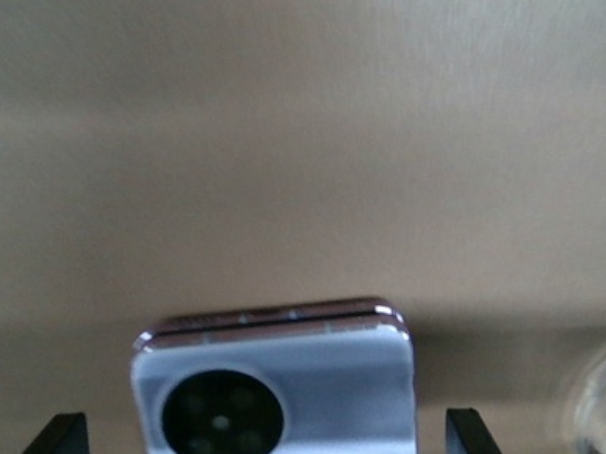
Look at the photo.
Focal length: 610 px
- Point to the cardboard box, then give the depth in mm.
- The camera can't see the cardboard box from here.
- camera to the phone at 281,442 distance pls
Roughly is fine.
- about 174 mm
